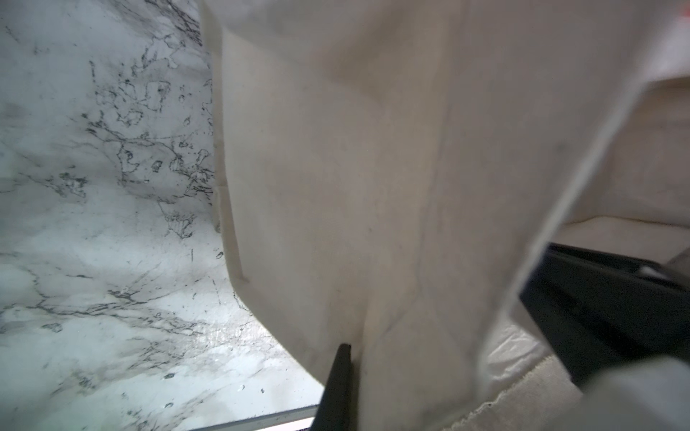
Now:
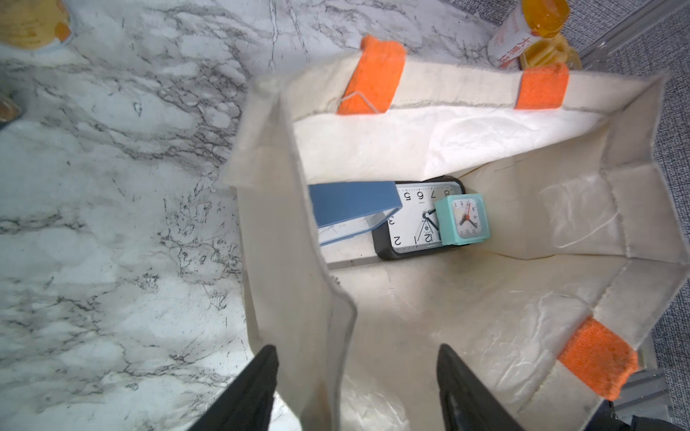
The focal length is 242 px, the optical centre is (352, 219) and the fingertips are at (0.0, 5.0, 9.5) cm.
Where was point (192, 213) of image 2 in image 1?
[139, 94]
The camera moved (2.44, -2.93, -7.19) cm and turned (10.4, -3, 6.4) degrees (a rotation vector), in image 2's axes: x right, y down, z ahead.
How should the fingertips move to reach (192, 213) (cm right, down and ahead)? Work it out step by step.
Match in image 1: (139, 94)
Lens distortion: small, but non-square pixels can throw off triangulation
Depth ~ 27.3 cm
Right of the camera ~ -18.2 cm
Down from the camera ~ -0.6 cm
Offset = (right, down, depth) - fingertips = (-18.2, -0.6, 27.3) - (0.0, 5.0, 9.5) = (-18.2, -5.6, 17.8) cm
Between the fingers? no
